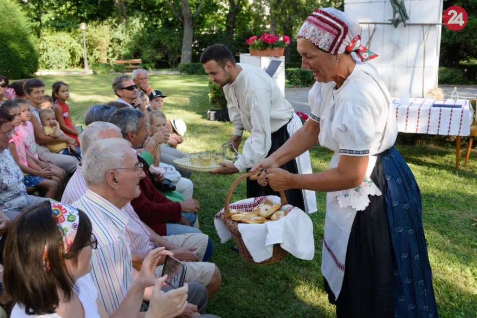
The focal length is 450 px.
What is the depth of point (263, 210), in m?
3.145
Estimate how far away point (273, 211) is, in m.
3.085
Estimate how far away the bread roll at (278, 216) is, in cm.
297.5
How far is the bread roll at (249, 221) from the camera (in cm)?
297.5
